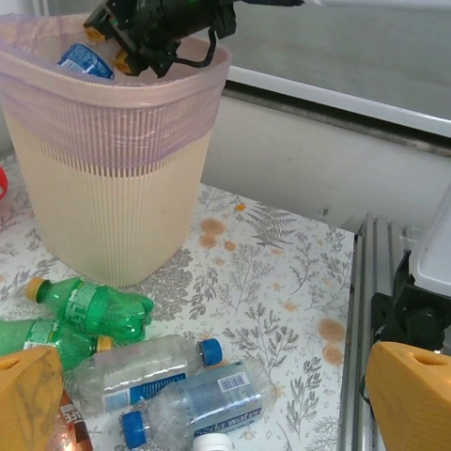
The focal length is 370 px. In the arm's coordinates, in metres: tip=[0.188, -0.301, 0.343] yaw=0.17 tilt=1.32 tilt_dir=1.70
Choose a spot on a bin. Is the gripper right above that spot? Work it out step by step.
Bin: pixel (112, 178)
Spot straight below the gripper: below the picture
Offset right in the picture ~ -0.088 m
Offset up in the picture ~ 0.292 m
Picture right, in the arm's axes = (cos(yaw), sin(yaw)) = (cos(0.17), sin(0.17)) = (0.986, 0.169)
Picture up, in the arm's axes = (-sin(yaw), cos(yaw)) = (-0.169, 0.986)
Move = offset right * picture right + offset up * picture up = -0.088 * (0.986, 0.169) + 0.292 * (-0.169, 0.986) = (-0.136, 0.273) m
Target = tip + move = (0.188, -0.301) + (-0.136, 0.273) = (0.052, -0.028) m
Length of the move = sqrt((-0.136)**2 + 0.273**2) = 0.305 m
Lined up (within 0.02 m)? 0.305 >= 0.02, so no
